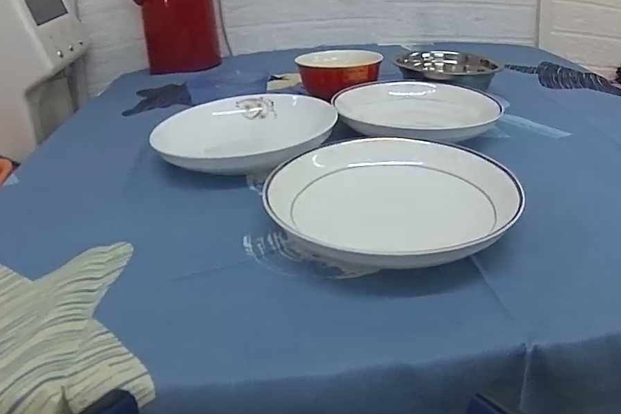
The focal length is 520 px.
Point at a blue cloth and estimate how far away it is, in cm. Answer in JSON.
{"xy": [362, 351], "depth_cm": 26.4}
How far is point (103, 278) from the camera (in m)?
0.33
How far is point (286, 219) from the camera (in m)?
0.35
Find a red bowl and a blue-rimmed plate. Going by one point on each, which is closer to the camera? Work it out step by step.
Red bowl: pixel (340, 70), depth ≈ 56.6 cm
Blue-rimmed plate: pixel (393, 201), depth ≈ 37.8 cm
Comparison: 37.8 < 56.6
Closer: blue-rimmed plate
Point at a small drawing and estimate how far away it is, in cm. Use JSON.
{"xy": [258, 109], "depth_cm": 55.5}
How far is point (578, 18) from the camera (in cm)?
97.3
